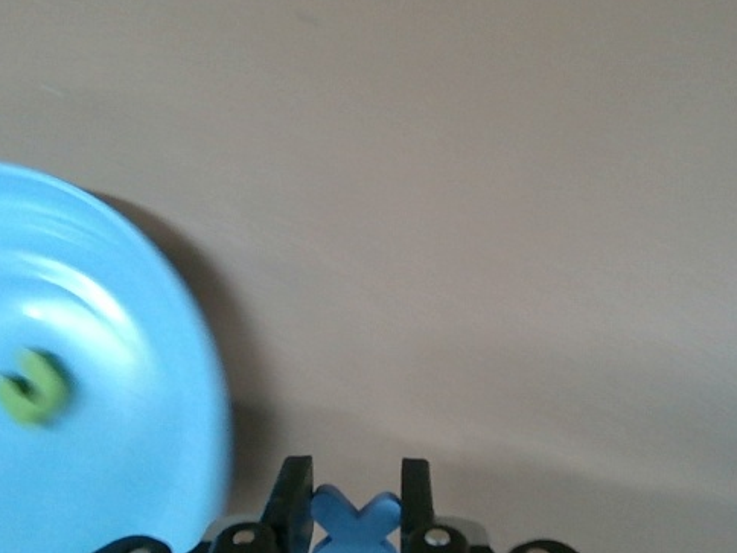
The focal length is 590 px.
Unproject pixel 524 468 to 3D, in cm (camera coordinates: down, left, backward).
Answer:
(7.1, -5.8, -21.5)

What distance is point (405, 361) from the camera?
223 mm

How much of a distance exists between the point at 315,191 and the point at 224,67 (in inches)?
2.50

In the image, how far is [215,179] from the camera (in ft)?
0.778

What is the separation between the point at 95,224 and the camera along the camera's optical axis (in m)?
0.220

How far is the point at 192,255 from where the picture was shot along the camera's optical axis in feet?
0.771

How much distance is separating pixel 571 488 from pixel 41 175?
8.77 inches

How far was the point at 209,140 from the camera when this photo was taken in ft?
0.784

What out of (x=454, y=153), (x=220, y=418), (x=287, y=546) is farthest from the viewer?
(x=454, y=153)

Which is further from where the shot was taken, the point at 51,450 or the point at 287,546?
the point at 51,450

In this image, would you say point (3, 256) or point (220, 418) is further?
point (3, 256)

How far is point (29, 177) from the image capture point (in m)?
0.218

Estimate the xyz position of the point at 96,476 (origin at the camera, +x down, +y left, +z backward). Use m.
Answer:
(0.077, 0.104, -0.227)

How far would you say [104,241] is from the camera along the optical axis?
222 millimetres

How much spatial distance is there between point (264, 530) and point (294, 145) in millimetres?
155

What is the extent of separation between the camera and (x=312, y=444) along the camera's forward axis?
22.3cm

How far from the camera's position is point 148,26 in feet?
0.809

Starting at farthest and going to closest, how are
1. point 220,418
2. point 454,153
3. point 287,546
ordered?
point 454,153
point 220,418
point 287,546

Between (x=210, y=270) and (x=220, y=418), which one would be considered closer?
(x=220, y=418)

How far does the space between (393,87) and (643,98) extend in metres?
0.096

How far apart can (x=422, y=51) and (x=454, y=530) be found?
7.14 inches

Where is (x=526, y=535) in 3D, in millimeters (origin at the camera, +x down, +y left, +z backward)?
(96, -58, -212)

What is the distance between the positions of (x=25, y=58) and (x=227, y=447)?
7.13 inches
